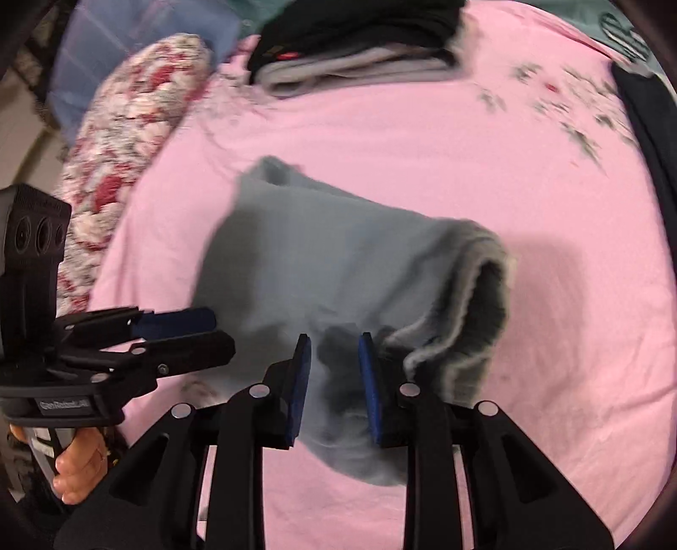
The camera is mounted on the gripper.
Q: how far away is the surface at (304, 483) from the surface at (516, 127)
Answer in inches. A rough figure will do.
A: The actual distance between the surface at (516, 127) and the surface at (304, 483) is close to 14 in.
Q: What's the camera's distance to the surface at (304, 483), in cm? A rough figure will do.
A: The surface at (304, 483) appears at a camera distance of 13 cm.
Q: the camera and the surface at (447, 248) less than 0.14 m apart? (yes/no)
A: Yes.
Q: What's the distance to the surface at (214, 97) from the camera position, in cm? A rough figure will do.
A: Seen from the camera, the surface at (214, 97) lies at a depth of 40 cm.
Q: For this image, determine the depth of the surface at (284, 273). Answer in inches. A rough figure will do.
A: The range from the camera to the surface at (284, 273) is 6 in.
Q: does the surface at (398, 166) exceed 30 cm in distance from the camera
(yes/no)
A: No.
